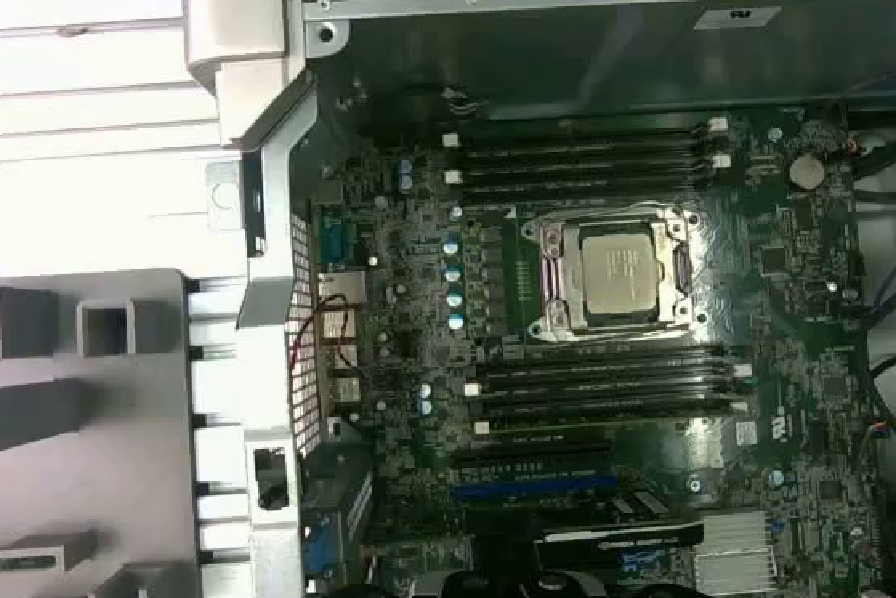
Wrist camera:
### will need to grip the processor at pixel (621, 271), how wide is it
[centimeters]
4.1 centimeters, roughly.

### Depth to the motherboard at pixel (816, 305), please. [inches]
Estimated at 14.2 inches.

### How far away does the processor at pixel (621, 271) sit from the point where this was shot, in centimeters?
That's 35.3 centimeters.

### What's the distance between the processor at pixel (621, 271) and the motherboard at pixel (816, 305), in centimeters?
Close to 11.7 centimeters.

